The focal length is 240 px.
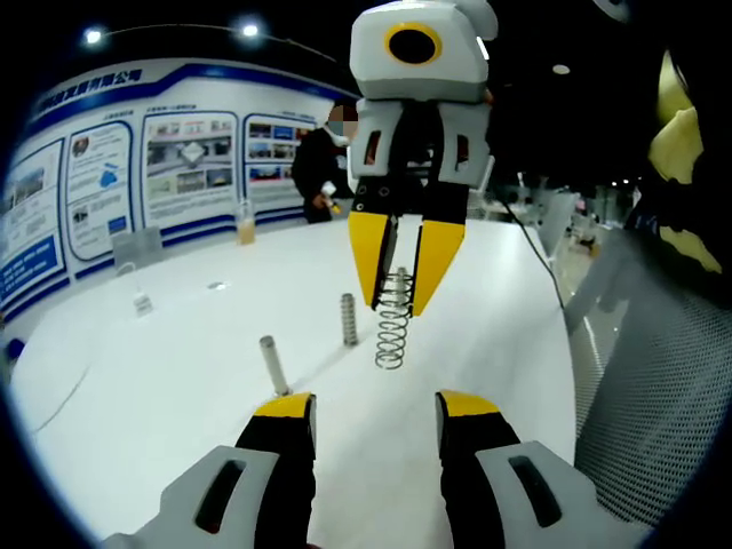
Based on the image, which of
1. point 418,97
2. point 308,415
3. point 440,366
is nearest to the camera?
point 308,415

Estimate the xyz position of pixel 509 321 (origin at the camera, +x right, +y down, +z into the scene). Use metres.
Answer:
(0.186, 0.055, 0.288)

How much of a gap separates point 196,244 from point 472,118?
7.303 feet

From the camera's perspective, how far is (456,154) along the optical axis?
0.356ft

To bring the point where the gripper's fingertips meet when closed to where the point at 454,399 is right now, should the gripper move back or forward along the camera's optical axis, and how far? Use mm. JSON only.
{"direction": "back", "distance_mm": 23}

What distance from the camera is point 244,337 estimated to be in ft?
0.865

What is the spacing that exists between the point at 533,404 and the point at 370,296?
0.576ft

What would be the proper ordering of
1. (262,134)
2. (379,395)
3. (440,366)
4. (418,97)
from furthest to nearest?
(262,134), (440,366), (379,395), (418,97)

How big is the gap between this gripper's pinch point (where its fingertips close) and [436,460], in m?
0.073

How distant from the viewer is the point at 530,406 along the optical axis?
154 millimetres

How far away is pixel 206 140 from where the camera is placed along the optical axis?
1.474 metres

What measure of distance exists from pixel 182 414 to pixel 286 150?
8.702 feet

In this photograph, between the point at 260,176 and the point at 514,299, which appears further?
the point at 260,176

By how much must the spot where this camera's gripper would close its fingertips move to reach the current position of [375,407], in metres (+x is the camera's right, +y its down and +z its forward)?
(0.000, 0.043, 0.059)

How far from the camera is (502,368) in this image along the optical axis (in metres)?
0.205

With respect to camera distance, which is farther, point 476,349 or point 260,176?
point 260,176

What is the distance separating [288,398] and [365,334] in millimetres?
185

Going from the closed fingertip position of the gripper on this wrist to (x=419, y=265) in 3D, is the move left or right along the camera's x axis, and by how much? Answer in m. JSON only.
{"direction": "right", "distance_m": 0.018}

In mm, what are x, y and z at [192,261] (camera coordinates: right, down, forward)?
(-598, -66, 649)

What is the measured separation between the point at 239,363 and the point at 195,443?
0.108m

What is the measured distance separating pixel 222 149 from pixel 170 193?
24.17 inches

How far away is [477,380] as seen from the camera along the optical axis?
0.641 ft

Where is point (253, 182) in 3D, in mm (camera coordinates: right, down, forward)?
(-1140, -949, 2001)

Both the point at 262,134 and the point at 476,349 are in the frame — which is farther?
the point at 262,134

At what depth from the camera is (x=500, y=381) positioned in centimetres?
18.9

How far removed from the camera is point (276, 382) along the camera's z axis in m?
0.173

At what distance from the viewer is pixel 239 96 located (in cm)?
155.0
